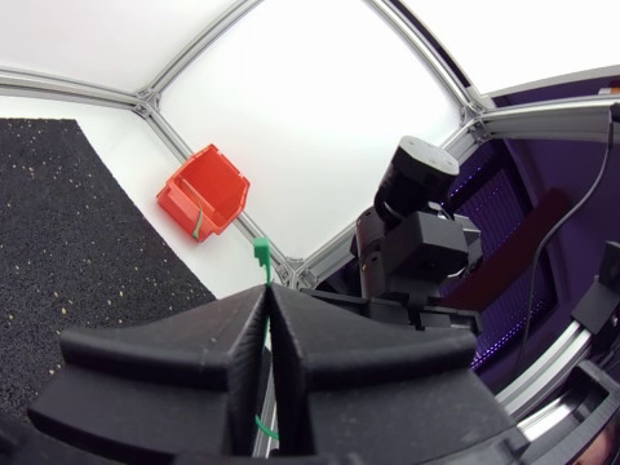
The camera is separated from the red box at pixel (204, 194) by 0.70 meters.
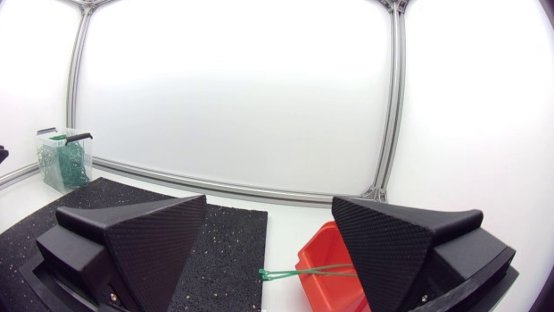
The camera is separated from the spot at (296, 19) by 0.53 meters.
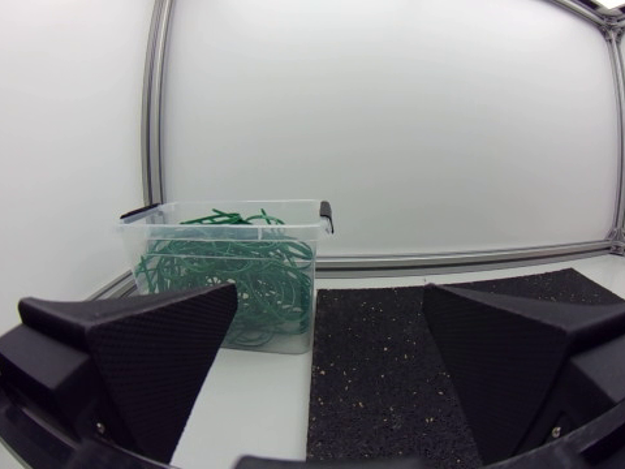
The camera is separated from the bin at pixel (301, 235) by 0.30 meters.
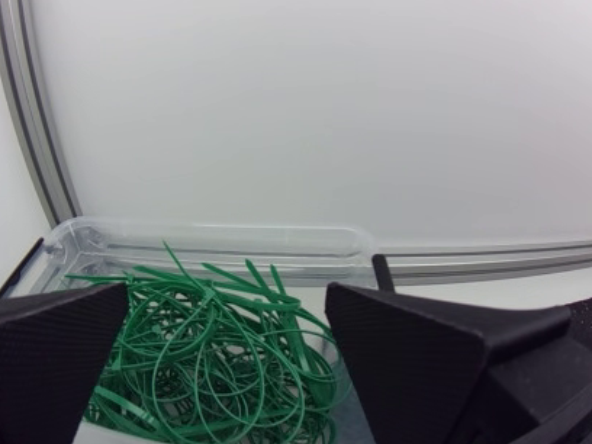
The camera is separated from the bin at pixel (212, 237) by 0.26 meters.
